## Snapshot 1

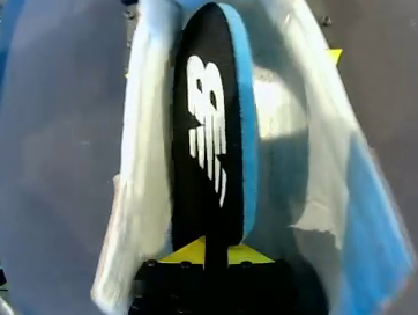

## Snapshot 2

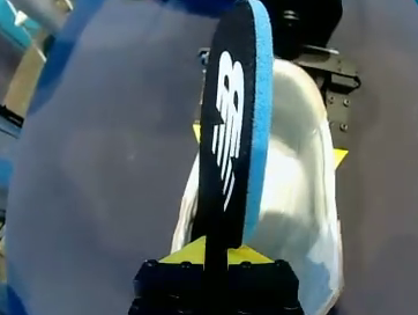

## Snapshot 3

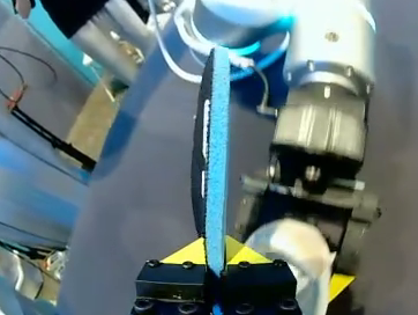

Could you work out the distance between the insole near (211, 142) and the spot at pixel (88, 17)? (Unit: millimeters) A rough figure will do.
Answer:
1333 mm.
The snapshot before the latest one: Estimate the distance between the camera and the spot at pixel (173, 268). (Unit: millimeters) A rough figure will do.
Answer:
86 mm.
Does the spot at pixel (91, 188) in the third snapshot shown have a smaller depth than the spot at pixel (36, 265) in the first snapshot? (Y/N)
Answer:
N.
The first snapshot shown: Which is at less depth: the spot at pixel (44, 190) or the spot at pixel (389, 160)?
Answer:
The spot at pixel (389, 160).
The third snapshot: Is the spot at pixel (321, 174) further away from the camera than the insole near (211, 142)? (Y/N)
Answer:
Y.
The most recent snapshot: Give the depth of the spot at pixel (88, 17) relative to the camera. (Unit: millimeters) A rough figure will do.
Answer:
1005 mm.
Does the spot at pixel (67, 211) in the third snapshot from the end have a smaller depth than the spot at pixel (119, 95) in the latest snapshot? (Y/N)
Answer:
Y.
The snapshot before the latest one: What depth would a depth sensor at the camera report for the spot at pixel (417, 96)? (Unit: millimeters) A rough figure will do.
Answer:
197 mm.
